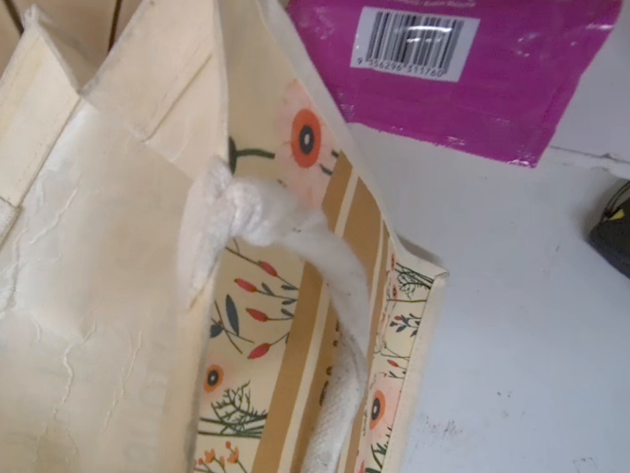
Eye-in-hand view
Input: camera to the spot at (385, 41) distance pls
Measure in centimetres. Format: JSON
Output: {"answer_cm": 21.0}
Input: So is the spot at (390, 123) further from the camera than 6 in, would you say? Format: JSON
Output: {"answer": true}
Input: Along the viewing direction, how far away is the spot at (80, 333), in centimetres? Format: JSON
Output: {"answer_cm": 21.5}
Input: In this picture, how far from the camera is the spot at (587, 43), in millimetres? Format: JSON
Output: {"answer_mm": 195}
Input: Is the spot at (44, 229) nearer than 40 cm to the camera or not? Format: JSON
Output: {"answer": true}
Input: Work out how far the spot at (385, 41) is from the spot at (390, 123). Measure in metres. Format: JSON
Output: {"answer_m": 0.038}
